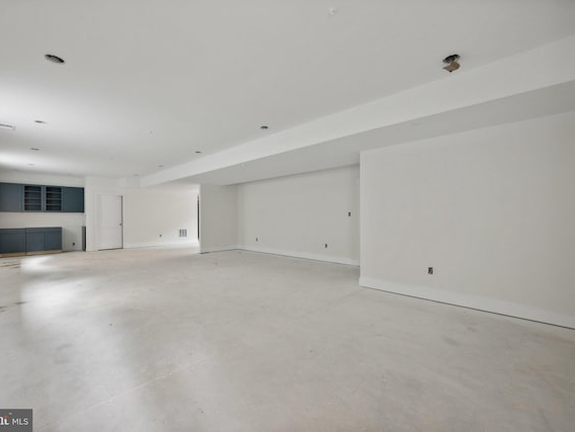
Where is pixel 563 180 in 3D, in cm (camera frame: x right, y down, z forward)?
(298, -38, 298)

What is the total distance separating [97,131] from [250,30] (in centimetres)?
368

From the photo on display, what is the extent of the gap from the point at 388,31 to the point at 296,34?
70 cm

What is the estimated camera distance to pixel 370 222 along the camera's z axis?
4.52 m

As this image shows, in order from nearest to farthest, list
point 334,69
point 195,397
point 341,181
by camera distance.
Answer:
point 195,397 < point 334,69 < point 341,181

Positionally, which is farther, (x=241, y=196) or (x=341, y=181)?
(x=241, y=196)

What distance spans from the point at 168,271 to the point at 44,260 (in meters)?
4.24

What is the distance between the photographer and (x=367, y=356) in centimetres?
230

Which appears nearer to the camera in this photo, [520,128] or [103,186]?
[520,128]

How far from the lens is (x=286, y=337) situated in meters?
2.65

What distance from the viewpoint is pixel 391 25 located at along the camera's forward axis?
202cm

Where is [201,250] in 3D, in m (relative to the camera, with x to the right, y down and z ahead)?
(-2.67, 1.07, 8.51)

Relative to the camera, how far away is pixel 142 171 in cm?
843

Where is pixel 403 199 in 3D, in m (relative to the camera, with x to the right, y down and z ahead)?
(1.76, -0.24, 4.17)

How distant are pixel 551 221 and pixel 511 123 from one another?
3.91 ft

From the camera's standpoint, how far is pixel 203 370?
208 centimetres

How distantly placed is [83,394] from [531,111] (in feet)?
15.2

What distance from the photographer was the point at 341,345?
2.49 metres

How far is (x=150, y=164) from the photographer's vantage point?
7.31 metres

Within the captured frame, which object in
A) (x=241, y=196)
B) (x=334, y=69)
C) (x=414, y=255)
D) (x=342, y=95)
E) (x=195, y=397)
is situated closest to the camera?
(x=195, y=397)

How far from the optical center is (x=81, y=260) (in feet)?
23.8

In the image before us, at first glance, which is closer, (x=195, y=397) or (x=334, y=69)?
(x=195, y=397)

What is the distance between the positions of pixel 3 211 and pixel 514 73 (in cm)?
1166
